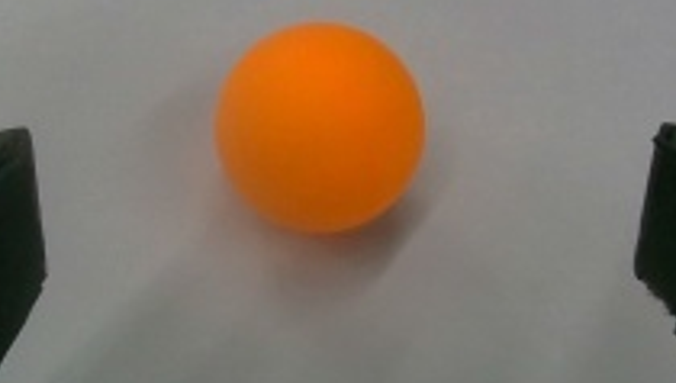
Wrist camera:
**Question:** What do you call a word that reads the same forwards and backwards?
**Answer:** It's called a palindrome, like the word "level".

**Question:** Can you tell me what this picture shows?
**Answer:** It shows a plain orange ball on a pale grey surface, between two dark gripper fingers.

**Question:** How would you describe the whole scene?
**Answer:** A single smooth orange ball rests on a plain greyish surface, with a soft shadow beneath it. The dark tips of a gripper come into view at the left and right edges, one on each side of the ball.

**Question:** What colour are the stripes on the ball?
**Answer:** It has no stripes; it's plain orange.

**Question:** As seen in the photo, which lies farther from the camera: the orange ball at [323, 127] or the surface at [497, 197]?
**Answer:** The surface at [497, 197], it's more distant.

